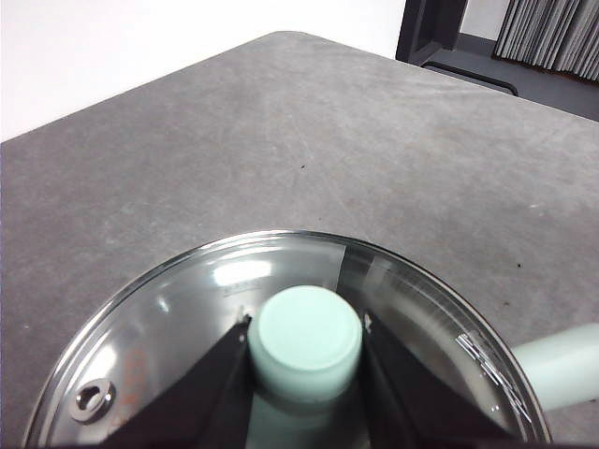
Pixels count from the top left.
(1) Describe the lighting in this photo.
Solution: Bright, with glare on shiny surfaces
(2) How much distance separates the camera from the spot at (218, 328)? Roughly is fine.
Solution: 0.17 metres.
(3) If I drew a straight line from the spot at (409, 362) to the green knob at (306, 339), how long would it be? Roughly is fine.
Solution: 0.03 metres.
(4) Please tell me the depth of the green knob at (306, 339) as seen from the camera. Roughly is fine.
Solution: 0.11 metres.
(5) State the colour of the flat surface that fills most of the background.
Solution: The surface is dark grey.
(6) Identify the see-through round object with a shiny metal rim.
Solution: It is a glass lid.
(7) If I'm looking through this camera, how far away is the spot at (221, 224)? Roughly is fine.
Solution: 0.40 metres.
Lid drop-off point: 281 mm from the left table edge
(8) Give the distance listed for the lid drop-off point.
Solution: 281 mm
